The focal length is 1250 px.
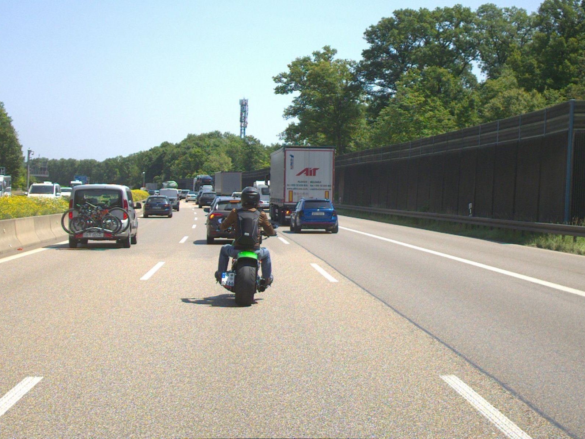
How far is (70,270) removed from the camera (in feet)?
80.2

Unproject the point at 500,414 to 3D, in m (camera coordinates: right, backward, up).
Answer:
(1.46, -8.86, -1.36)

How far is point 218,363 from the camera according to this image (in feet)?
37.0

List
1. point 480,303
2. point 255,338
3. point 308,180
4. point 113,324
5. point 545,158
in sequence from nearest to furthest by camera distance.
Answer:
point 255,338
point 113,324
point 480,303
point 545,158
point 308,180

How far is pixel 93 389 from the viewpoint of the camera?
9773 millimetres

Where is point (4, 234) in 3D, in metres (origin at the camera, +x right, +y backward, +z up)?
(-7.27, -31.47, -0.37)

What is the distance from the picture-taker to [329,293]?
19438 millimetres

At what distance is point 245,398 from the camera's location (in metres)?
9.54

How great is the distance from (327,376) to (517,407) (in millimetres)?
1977

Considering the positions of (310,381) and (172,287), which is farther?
(172,287)

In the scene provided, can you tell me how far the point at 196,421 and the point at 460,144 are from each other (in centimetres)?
5920

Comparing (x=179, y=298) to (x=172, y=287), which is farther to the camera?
(x=172, y=287)

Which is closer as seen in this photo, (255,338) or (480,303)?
(255,338)

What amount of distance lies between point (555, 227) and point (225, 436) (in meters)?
34.1

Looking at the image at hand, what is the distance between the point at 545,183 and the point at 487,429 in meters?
40.6

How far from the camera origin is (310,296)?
1903cm

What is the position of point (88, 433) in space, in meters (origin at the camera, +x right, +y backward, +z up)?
(-1.28, -7.86, -1.33)

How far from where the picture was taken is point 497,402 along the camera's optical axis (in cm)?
938

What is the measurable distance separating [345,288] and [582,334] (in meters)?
6.74

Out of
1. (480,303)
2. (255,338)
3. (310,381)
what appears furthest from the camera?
(480,303)

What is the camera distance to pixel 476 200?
61.5m

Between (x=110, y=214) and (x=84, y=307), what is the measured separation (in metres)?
17.9

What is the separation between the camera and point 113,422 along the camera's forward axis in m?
8.48
